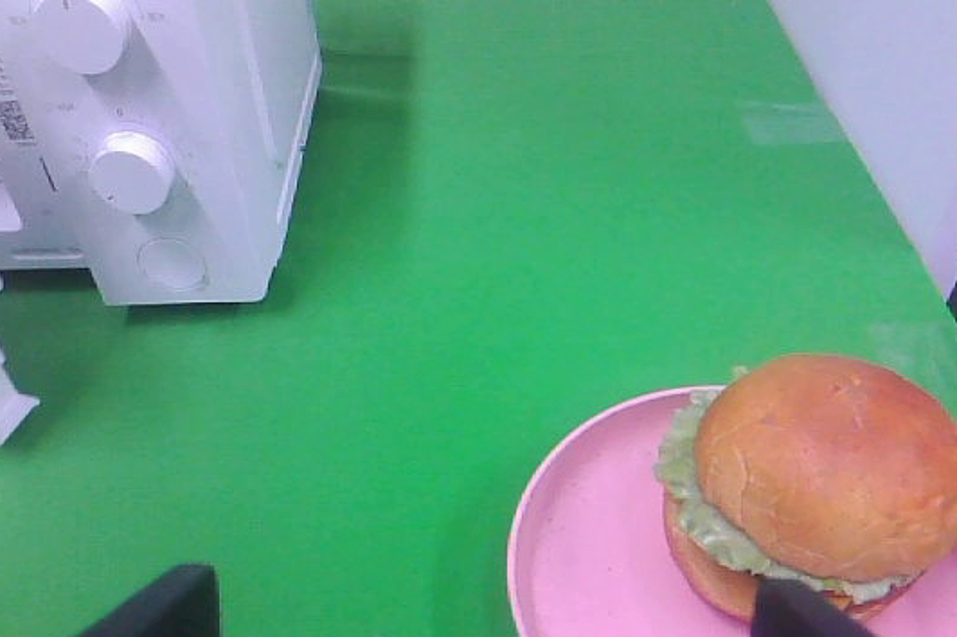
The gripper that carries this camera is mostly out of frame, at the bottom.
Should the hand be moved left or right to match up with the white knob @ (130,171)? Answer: left
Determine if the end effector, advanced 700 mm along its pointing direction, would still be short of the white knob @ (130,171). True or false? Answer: false
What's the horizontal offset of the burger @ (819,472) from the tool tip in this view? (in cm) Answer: 12.0 cm to the right
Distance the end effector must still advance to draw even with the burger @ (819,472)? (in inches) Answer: 7.4 in
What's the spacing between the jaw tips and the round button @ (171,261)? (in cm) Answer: 41.8 cm
